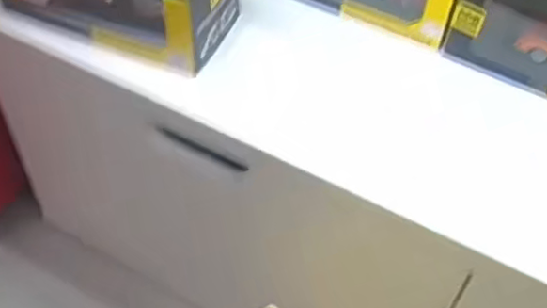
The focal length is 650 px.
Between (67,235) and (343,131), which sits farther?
(67,235)

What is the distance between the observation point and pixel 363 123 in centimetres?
79.4

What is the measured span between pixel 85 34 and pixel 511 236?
1.787 ft

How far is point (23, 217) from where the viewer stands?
112.6 cm

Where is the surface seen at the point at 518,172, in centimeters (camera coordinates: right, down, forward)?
(28.5, 2.1, 75.3)

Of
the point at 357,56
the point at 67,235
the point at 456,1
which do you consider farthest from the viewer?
the point at 67,235

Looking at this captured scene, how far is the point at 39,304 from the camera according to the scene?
1.061 metres

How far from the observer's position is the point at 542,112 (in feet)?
2.290

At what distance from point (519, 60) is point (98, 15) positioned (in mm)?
456

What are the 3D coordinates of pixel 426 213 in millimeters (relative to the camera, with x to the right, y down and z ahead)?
(188, 71, 804)

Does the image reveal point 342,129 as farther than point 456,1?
Yes

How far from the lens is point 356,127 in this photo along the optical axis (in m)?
0.800

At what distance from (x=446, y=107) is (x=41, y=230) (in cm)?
71.0

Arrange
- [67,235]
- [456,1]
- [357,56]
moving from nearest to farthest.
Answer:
1. [456,1]
2. [357,56]
3. [67,235]

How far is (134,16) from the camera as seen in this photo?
2.178 ft

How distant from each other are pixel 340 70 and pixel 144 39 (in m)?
0.242

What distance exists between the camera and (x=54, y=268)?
3.530 ft

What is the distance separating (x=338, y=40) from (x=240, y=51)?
123 millimetres

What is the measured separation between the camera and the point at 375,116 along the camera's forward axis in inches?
30.96

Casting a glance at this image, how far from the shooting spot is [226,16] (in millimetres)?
714

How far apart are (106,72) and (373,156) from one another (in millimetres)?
332

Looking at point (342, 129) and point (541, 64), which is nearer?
point (541, 64)

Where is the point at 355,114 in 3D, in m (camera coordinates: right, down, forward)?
(0.101, -0.049, 0.793)
